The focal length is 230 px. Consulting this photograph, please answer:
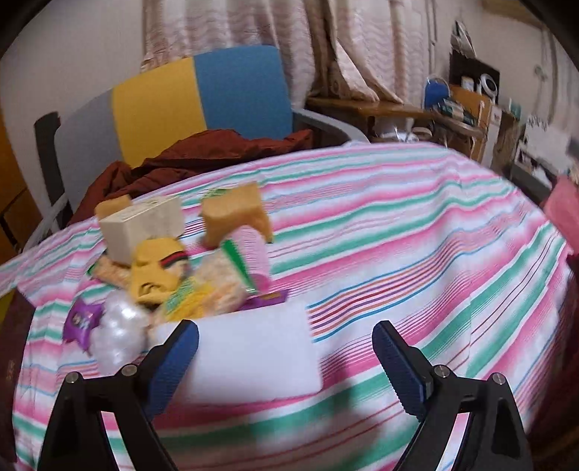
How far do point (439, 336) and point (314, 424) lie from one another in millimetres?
113

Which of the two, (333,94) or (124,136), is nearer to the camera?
(124,136)

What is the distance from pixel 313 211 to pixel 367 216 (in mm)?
68

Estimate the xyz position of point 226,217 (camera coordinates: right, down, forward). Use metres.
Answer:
(-0.060, -0.018, 0.215)

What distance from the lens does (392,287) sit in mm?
188

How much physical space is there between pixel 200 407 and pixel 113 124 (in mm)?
1053

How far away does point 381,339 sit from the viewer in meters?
0.10

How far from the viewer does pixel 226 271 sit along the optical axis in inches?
6.25

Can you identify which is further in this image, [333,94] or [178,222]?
[333,94]

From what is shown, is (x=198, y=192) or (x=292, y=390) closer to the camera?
(x=292, y=390)

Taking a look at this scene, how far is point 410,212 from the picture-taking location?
0.907 feet

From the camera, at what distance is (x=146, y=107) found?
27.40 inches

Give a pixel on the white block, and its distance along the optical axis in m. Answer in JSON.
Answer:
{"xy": [256, 350], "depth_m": 0.115}

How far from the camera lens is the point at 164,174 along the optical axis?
0.49 meters

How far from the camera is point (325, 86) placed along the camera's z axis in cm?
108.8

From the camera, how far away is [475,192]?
12.63 inches

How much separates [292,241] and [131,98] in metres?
0.97

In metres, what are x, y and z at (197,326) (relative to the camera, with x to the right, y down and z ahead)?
(-0.054, 0.052, 0.119)
